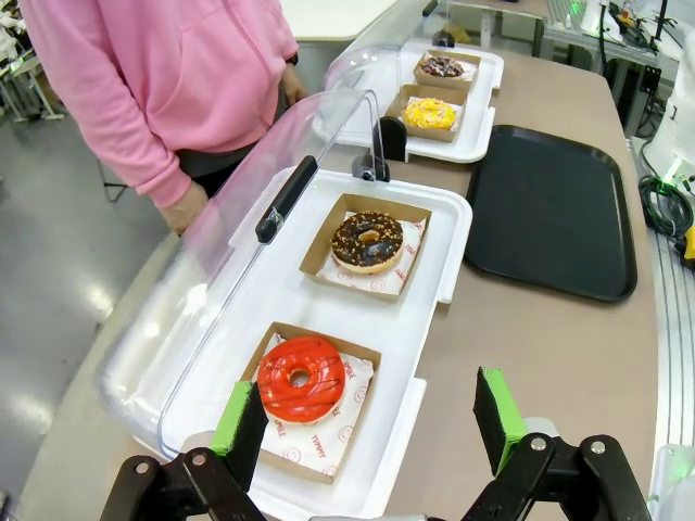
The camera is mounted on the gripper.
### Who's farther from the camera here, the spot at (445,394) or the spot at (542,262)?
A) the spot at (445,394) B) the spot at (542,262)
B) the spot at (542,262)

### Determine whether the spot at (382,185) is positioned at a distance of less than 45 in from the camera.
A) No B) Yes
B) Yes

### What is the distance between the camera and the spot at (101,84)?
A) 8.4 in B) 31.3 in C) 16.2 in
C) 16.2 in

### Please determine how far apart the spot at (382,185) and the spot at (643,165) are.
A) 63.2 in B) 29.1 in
B) 29.1 in

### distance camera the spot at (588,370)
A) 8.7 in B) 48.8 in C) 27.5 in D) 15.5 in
D) 15.5 in

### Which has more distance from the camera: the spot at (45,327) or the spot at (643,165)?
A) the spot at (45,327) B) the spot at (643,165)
A) the spot at (45,327)

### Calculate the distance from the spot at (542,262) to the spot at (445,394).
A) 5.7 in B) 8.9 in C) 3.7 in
B) 8.9 in

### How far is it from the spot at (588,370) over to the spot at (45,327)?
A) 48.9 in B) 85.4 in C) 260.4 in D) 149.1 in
B) 85.4 in

